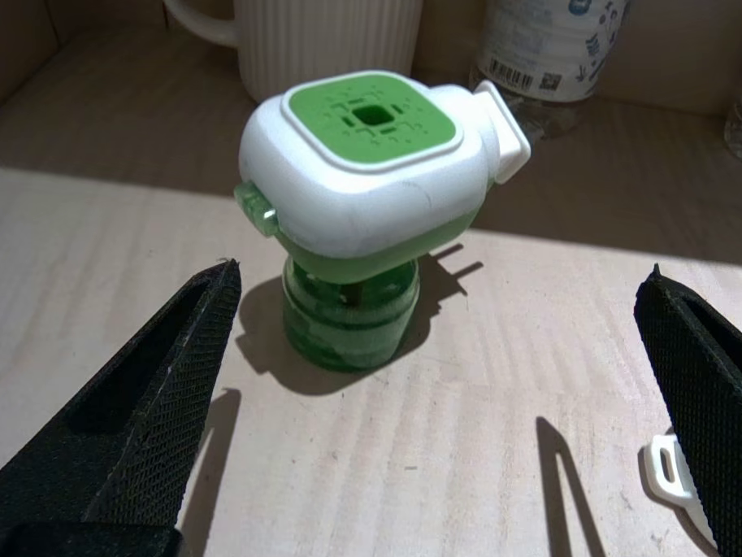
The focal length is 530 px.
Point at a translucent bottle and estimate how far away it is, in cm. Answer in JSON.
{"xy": [549, 37], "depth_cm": 24.8}
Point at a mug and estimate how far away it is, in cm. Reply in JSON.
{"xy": [301, 39], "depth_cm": 23.2}
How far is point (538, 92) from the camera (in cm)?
26.7
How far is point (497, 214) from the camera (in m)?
0.242
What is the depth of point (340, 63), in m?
0.240
